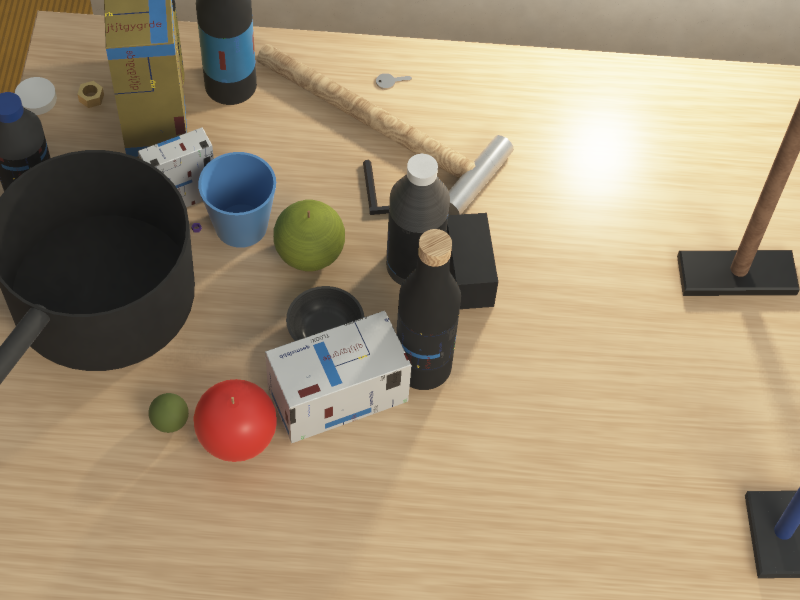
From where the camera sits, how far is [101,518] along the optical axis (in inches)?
59.58

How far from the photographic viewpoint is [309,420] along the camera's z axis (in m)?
1.535

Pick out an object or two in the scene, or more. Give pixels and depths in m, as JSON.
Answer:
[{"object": "ball", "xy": [168, 412], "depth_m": 1.533}]

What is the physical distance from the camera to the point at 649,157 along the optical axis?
1.764m

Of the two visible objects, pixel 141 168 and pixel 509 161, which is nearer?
pixel 141 168

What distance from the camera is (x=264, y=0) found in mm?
2160

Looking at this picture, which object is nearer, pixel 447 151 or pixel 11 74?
pixel 447 151

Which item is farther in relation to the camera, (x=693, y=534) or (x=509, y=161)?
(x=509, y=161)

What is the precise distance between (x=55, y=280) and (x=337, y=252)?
11.84 inches

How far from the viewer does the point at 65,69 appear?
1.799 m

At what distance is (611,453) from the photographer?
157.0cm

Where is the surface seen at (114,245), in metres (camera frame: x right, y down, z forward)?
(-0.307, -0.059, 1.672)

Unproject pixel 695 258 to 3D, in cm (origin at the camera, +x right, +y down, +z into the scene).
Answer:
(31.9, -4.5, 167.7)

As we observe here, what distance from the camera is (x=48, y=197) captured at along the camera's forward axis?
1.633 meters

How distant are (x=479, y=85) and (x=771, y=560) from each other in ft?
2.119

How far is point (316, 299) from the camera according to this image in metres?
1.634

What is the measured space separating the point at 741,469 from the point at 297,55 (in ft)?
2.298

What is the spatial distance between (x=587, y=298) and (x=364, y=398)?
0.283 metres
